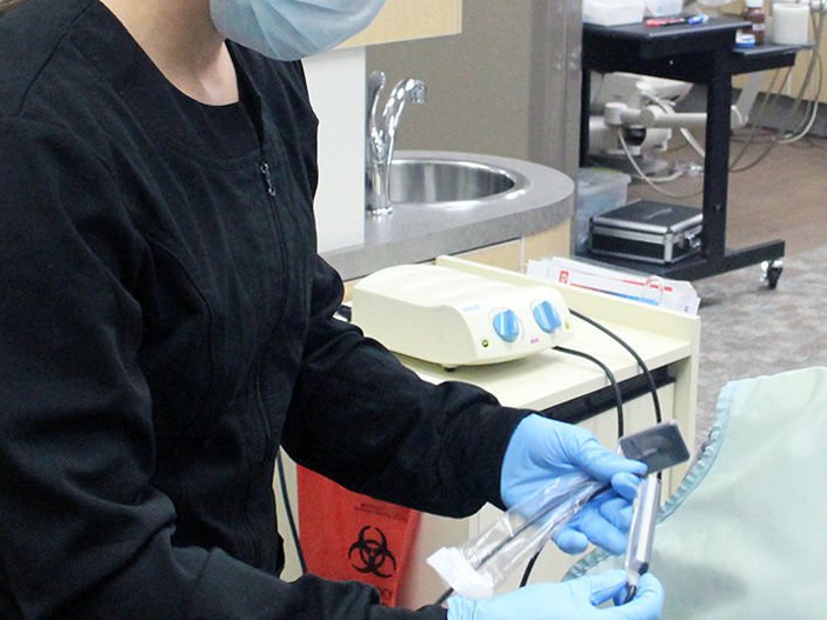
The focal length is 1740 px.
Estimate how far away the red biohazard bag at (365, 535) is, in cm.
198.5
